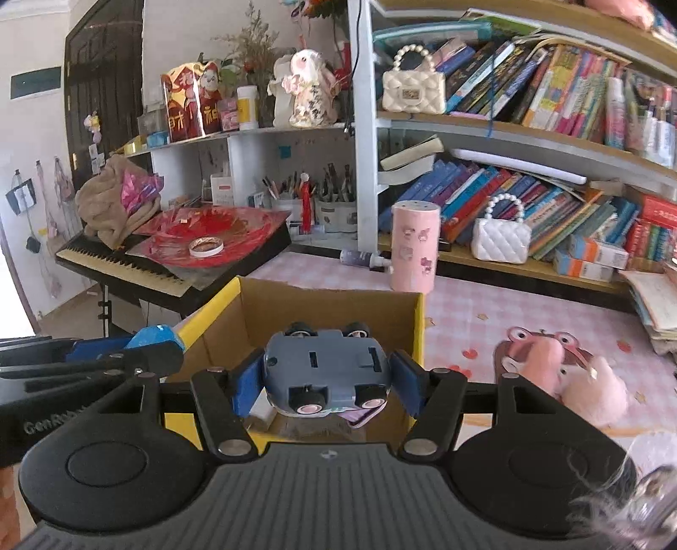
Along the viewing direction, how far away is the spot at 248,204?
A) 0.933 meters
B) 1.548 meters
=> A)
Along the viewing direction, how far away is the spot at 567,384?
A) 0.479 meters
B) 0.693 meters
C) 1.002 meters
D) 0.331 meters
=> D)
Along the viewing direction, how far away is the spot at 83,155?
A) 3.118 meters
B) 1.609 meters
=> B)
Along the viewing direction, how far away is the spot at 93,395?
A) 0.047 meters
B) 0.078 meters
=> B)
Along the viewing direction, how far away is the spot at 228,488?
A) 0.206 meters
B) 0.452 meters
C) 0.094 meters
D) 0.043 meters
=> D)
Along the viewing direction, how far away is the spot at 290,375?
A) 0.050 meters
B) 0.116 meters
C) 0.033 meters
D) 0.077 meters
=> B)
